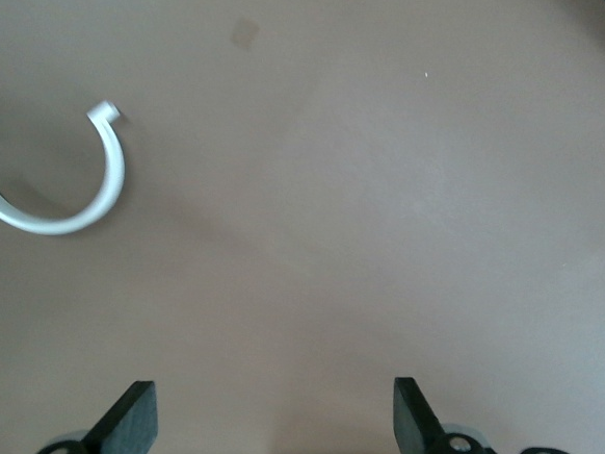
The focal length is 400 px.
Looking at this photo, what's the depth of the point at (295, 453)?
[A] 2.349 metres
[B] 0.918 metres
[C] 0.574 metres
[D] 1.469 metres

C

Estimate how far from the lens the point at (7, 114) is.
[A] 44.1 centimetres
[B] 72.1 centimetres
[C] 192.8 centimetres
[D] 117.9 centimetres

A

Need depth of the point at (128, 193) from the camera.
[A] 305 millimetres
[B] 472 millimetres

B

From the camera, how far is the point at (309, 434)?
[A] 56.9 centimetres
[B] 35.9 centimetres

A

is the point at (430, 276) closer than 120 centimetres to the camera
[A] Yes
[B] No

A

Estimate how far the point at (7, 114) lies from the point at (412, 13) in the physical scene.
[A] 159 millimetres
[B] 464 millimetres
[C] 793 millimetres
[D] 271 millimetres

B

